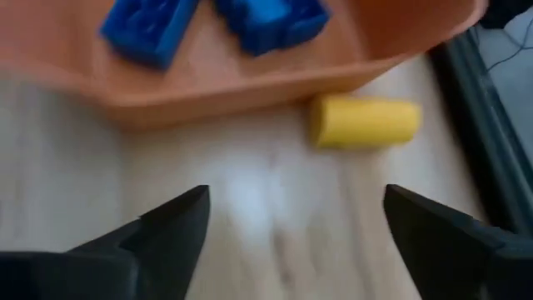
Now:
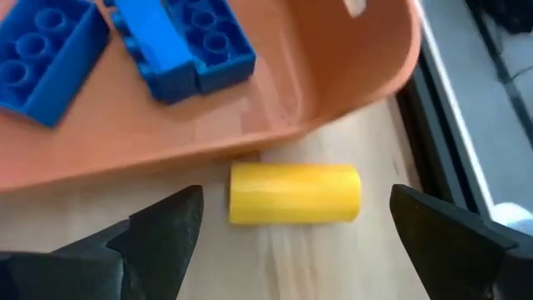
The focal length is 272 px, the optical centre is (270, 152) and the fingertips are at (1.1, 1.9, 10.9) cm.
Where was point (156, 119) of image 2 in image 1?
[246, 68]
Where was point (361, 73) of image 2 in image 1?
[425, 26]
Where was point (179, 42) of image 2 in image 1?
[275, 0]
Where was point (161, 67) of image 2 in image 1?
[262, 19]
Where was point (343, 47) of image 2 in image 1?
[403, 8]
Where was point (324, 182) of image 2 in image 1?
[393, 111]
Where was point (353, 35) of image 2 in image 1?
out of view
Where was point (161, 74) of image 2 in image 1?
[261, 25]
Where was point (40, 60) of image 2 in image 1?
[162, 12]
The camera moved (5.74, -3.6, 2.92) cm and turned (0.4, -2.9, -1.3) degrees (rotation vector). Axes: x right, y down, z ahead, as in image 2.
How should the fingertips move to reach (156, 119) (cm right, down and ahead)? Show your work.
Same point in image 1: (246, 68)
Lens distortion: small
Without the rotation = (246, 68) rotated by (-0.4, 2.9, 1.3) degrees = (262, 70)
Parallax in x = 262 - 156 = 106 px
Pixels from centre = 262 - 270 = -8 px
Depth = (focal length * move right - pixels from centre * move ahead) / parallax = (272 * 5.74 - (-8) * 2.92) / 106 = (1561.28 - (-23.36)) / 106 = 1584.64 / 106 = 14.9 cm
Right of the camera = (x - centre x) * depth / focal length = (156 - 270) * 14.9 / 272 = -6.2 cm
Down from the camera = (y - centre y) * depth / focal length = (119 - 152) * 14.9 / 272 = -1.8 cm
Offset = (right, down, depth) - fingertips = (-6.2, -1.8, 14.9) - (1.1, 1.9, 10.9) = (-7.3, -3.7, 4.0) cm
Between the fingers? no
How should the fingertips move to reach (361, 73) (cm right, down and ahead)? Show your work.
Same point in image 1: (425, 26)
Lens distortion: small
Without the rotation = (425, 26) rotated by (-0.4, 2.9, 1.3) degrees = (446, 28)
Parallax in x = 446 - 361 = 85 px
Pixels from centre = 446 - 270 = 176 px
Depth = (focal length * move right - pixels from centre * move ahead) / parallax = (272 * 5.74 - 176 * 2.92) / 85 = (1561.28 - 513.92) / 85 = 1047.36 / 85 = 12.3 cm
Right of the camera = (x - centre x) * depth / focal length = (361 - 270) * 12.3 / 272 = 4.1 cm
Down from the camera = (y - centre y) * depth / focal length = (73 - 152) * 12.3 / 272 = -3.6 cm
Offset = (right, down, depth) - fingertips = (4.1, -3.6, 12.3) - (1.1, 1.9, 10.9) = (3.0, -5.5, 1.4) cm
Between the fingers? no
